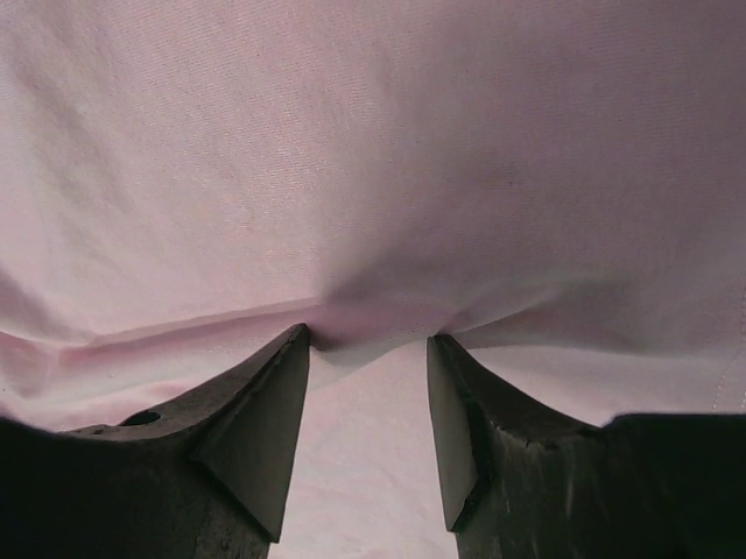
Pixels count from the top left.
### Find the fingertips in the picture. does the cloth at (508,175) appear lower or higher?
higher

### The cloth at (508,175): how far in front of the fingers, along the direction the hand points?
0.006 m

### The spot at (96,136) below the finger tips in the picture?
no

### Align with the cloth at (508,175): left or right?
right

